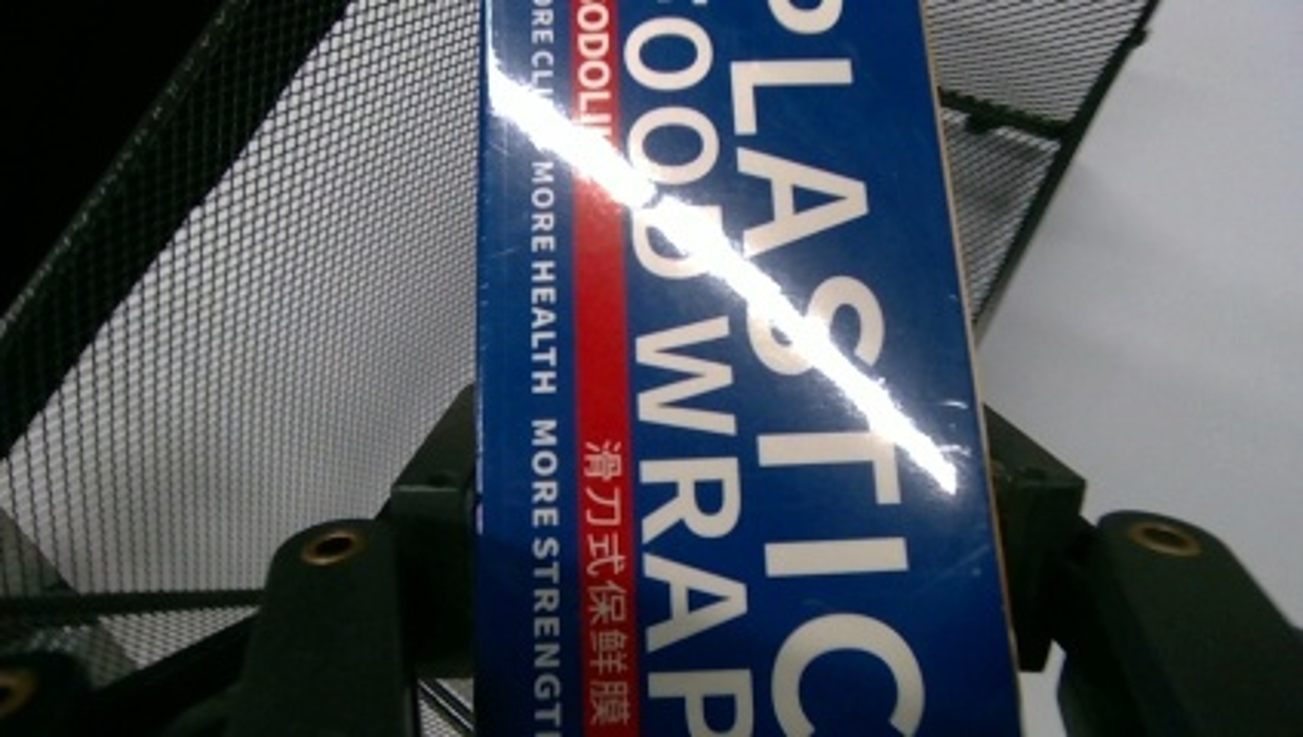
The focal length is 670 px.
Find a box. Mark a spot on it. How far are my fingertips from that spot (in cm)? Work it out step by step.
Where the fingertips would meet: pixel (703, 407), depth: about 11.2 cm
Box: pixel (739, 581), depth: about 6.9 cm
Forward = object depth - fingertip depth = 6.9 - 11.2 = -4.3 cm
Right of the fingertips: about 0.0 cm
Down from the fingertips: about 1.6 cm
Total distance = sqrt(forward^2 + right^2 + down^2) = sqrt((-4.3)^2 + 0.0^2 + 1.6^2) = 4.6 cm
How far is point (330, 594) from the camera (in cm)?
6.1
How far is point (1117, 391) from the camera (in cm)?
22.1
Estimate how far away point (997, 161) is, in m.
0.253
